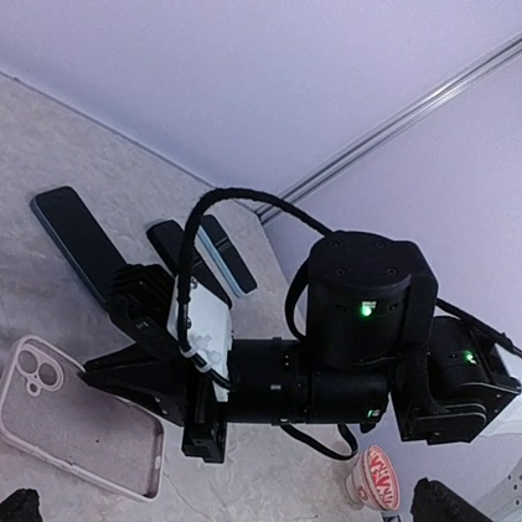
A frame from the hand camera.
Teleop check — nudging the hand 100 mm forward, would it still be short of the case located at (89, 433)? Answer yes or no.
yes
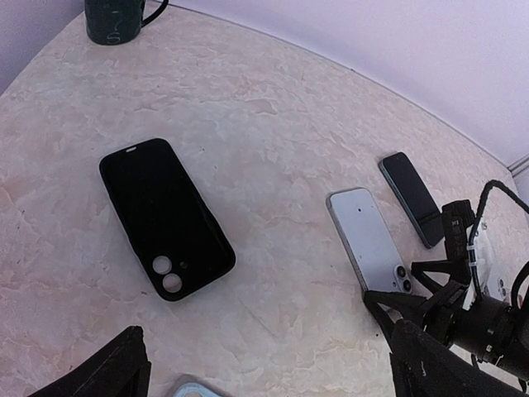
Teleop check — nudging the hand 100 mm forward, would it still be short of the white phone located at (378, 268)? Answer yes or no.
yes
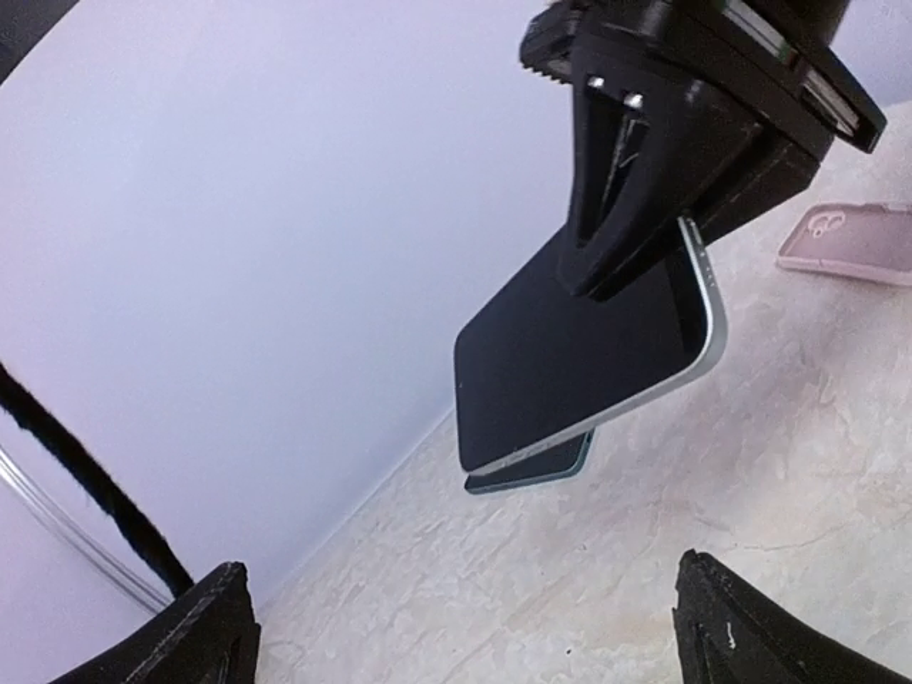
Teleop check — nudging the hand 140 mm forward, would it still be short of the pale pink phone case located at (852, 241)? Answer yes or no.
yes
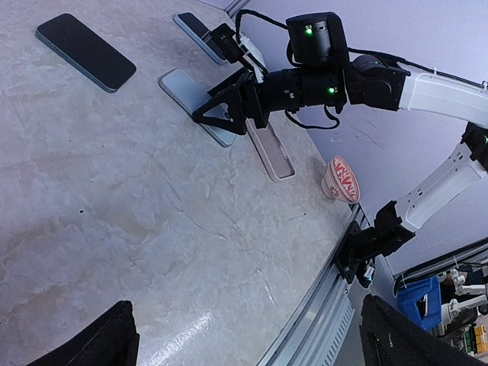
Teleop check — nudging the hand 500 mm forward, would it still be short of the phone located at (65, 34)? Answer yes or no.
no
